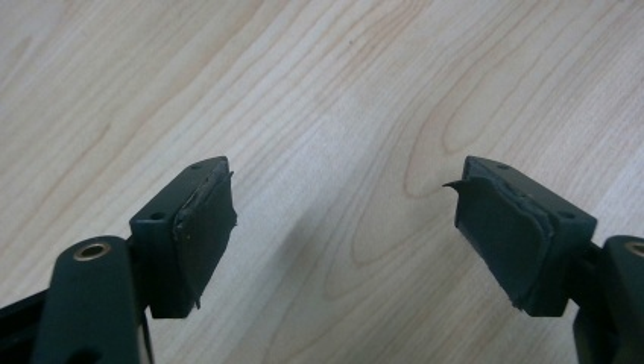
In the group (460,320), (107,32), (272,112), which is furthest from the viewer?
(107,32)

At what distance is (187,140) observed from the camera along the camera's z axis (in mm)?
145

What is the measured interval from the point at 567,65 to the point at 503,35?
25mm

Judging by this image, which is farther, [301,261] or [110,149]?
[110,149]

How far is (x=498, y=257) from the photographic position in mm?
81

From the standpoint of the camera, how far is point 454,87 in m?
0.126

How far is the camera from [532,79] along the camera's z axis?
121mm

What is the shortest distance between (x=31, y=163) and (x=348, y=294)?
16.4cm

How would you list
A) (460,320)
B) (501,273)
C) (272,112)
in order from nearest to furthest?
1. (501,273)
2. (460,320)
3. (272,112)

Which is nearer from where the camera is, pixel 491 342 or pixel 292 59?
pixel 491 342

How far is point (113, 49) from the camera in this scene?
0.563 feet

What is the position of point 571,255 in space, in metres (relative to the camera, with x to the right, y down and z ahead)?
(0.051, 0.015, 0.067)

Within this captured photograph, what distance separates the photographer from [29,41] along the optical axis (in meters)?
0.186

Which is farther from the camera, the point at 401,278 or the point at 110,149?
the point at 110,149

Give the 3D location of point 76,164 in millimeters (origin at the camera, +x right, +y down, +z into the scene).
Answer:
(-115, -8, 153)

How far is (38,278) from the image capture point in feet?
0.456

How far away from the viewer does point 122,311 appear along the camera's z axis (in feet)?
0.172

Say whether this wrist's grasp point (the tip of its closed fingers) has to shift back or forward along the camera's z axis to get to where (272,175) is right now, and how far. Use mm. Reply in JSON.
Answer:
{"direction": "forward", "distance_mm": 19}

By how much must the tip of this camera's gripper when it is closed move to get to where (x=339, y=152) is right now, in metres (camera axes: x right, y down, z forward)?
(-0.003, -0.014, 0.016)

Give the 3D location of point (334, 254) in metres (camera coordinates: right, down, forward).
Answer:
(0.004, 0.025, 0.117)

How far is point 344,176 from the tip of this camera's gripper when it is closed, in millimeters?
14

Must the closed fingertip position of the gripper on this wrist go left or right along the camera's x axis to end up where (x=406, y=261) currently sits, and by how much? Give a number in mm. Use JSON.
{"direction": "right", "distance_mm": 19}

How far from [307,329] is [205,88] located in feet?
0.369

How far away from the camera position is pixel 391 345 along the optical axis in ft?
0.345

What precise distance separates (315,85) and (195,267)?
0.301 feet

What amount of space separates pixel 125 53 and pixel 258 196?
112mm

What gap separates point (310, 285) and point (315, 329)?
0.014m
